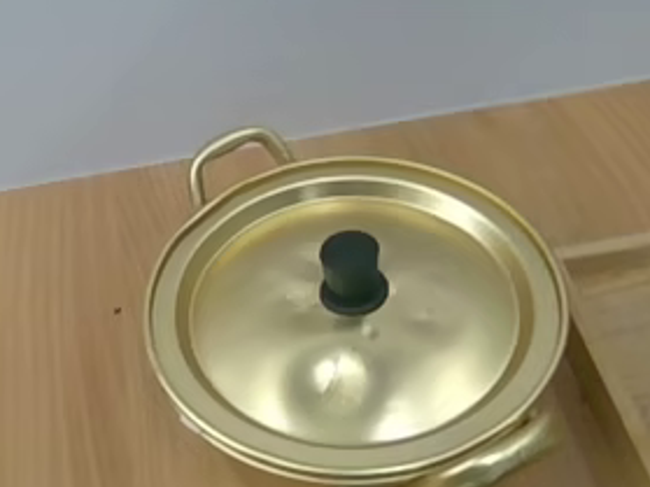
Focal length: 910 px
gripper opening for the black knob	0.024 metres
